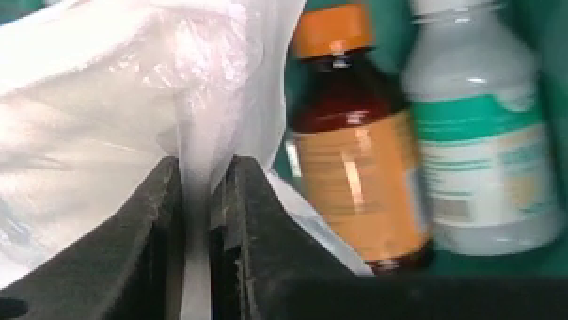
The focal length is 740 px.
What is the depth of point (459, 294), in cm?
3.4
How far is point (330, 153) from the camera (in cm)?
25.5
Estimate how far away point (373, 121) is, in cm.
25.1
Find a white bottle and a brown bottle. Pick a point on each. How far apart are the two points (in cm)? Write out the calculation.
White bottle: at (469, 80), depth ≈ 24.2 cm
Brown bottle: at (356, 162), depth ≈ 25.2 cm
Offset across the image ≈ 4.5 cm
Depth offset = 25.2 − 24.2 = 1.0 cm
Distance = √(offset across the image² + depth offset²) = √(4.5² + 1.0²) = 4.6 cm
